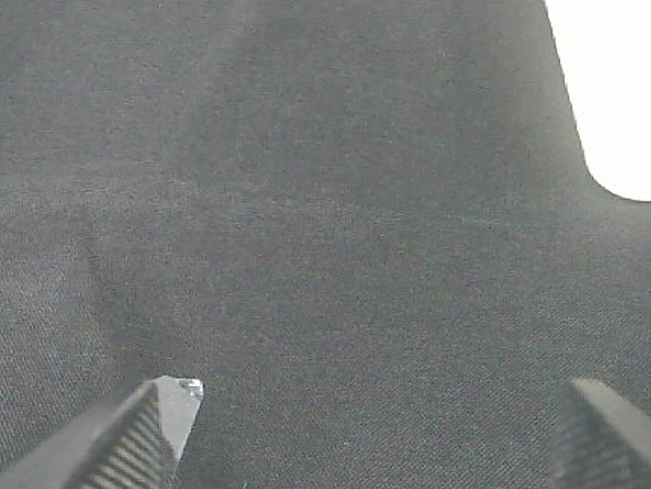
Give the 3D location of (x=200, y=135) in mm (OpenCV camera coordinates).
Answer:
(-85, -74, 519)

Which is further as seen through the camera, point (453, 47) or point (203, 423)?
point (453, 47)

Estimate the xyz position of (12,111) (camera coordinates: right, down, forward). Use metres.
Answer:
(-0.219, -0.094, 0.546)

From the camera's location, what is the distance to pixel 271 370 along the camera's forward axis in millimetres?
401

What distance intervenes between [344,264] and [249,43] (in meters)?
0.227

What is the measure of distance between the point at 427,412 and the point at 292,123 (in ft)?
0.760

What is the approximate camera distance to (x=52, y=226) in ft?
1.557

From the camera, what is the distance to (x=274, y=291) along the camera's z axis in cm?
43.2

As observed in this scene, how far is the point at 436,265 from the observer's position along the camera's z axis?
436 mm

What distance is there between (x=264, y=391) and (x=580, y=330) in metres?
0.171

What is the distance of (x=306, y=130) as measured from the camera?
1.691 feet

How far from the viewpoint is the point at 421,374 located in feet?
1.287

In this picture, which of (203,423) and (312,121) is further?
(312,121)

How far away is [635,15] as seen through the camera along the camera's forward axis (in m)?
0.375

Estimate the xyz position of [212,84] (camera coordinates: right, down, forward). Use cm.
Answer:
(-8.2, -11.6, 55.3)

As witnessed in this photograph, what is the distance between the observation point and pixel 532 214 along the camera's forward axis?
17.93 inches

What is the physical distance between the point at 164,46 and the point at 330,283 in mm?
264

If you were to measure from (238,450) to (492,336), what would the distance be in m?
0.145

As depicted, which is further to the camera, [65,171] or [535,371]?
[65,171]

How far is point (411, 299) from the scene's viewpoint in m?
0.422

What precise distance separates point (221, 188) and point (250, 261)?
0.064 metres
